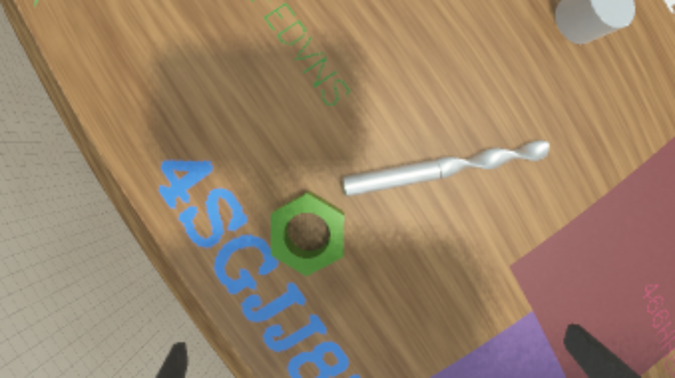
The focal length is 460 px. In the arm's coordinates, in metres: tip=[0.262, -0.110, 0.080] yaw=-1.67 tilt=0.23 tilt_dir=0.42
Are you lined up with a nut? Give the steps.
Nut: pixel (307, 257)
Going straight down, the gripper lands at: (367, 253)
Gap right in the picture ≈ -0.022 m
Gap up in the picture ≈ 0.001 m
Picture right, in the arm's axes = (cos(yaw), sin(yaw)) = (cos(-1.67), sin(-1.67)) = (-0.099, -0.995)
Picture up, in the arm's axes = (-sin(yaw), cos(yaw)) = (0.995, -0.099)
Move = gap right · picture right + gap up · picture up = -0.022 · (-0.099, -0.995) + 0.001 · (0.995, -0.099) = (0.003, 0.022) m
Goal = tip + move = (0.262, -0.110) + (0.003, 0.022) = (0.265, -0.088) m
Distance to move = √(0.003² + 0.022²) = 0.022 m
Lined up (within 0.02 m)? 0.022 ≥ 0.02, so no
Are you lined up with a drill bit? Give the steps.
Drill bit: pixel (437, 168)
Going straight down, the gripper lands at: (367, 253)
Gap right in the picture ≈ 0.025 m
Gap up in the picture ≈ 0.033 m
Picture right, in the arm's axes = (cos(yaw), sin(yaw)) = (cos(-1.67), sin(-1.67)) = (-0.099, -0.995)
Picture up, in the arm's axes = (-sin(yaw), cos(yaw)) = (0.995, -0.099)
Move = gap right · picture right + gap up · picture up = 0.025 · (-0.099, -0.995) + 0.033 · (0.995, -0.099) = (0.030, -0.028) m
Goal = tip + move = (0.262, -0.110) + (0.030, -0.028) = (0.292, -0.138) m
Distance to move = √(0.030² + (-0.028)²) = 0.041 m
Lined up (within 0.02 m)? 0.041 ≥ 0.02, so no
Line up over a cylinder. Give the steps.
Cylinder: pixel (596, 10)
Going straight down, the gripper lands at: (367, 253)
Gap right in the picture ≈ 0.080 m
Gap up in the picture ≈ 0.090 m
Picture right, in the arm's axes = (cos(yaw), sin(yaw)) = (cos(-1.67), sin(-1.67)) = (-0.099, -0.995)
Picture up, in the arm's axes = (-sin(yaw), cos(yaw)) = (0.995, -0.099)
Move = gap right · picture right + gap up · picture up = 0.080 · (-0.099, -0.995) + 0.090 · (0.995, -0.099) = (0.082, -0.089) m
Goal = tip + move = (0.262, -0.110) + (0.082, -0.089) = (0.344, -0.199) m
Distance to move = √(0.082² + (-0.089)²) = 0.121 m
Already lined up (within 0.02 m)? 0.121 ≥ 0.02, so no
